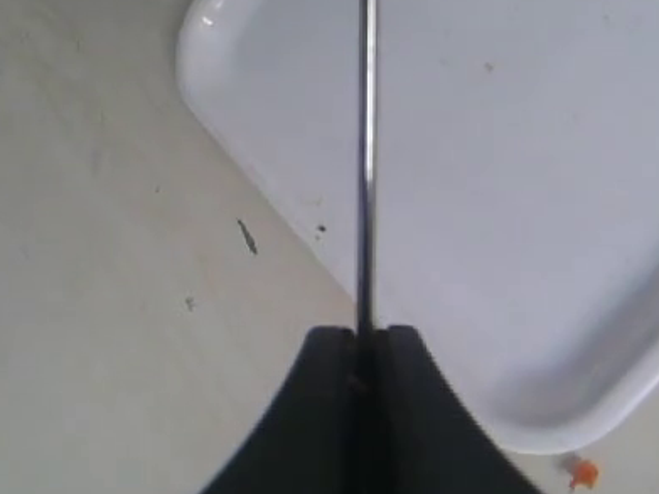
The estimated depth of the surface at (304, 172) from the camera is 10.5 inches.
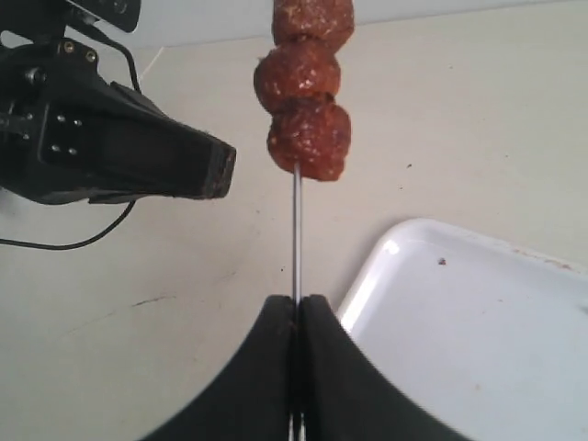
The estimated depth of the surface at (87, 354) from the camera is 18.0 inches.
